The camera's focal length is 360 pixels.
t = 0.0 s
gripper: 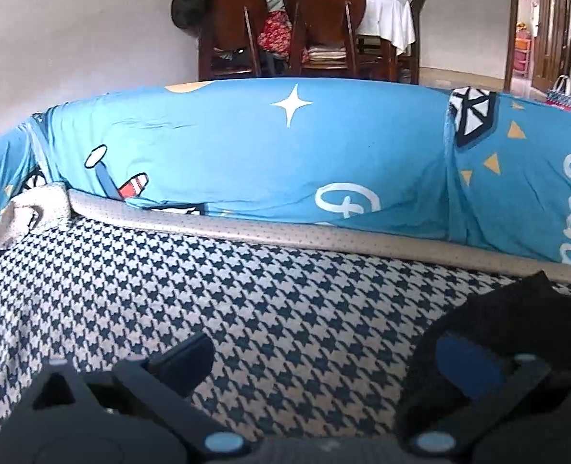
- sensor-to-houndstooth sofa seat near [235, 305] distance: 13.6 inches
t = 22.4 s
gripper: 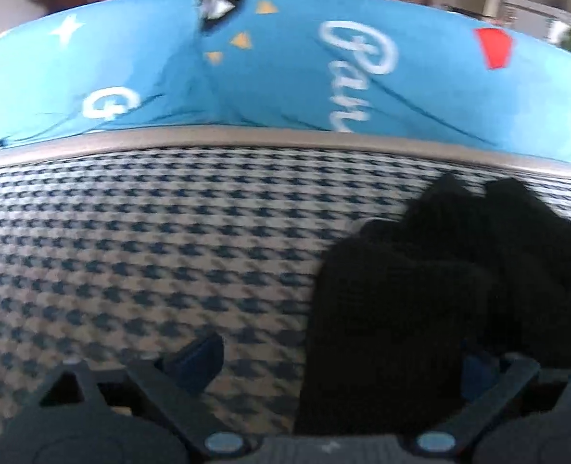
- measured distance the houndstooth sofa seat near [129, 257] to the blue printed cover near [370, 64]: 12.1 inches
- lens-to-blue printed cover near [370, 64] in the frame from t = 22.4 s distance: 14.0 inches
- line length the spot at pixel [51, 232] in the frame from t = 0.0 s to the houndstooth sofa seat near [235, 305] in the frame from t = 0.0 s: 14.6 inches
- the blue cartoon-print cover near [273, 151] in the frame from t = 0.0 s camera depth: 16.6 inches
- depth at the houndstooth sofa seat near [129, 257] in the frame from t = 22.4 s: 9.8 inches
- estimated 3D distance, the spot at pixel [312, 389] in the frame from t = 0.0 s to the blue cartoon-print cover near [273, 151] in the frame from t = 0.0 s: 10.8 inches
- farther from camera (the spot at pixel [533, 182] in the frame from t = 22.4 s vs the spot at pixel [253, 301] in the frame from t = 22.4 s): the spot at pixel [533, 182] in the frame from t = 22.4 s
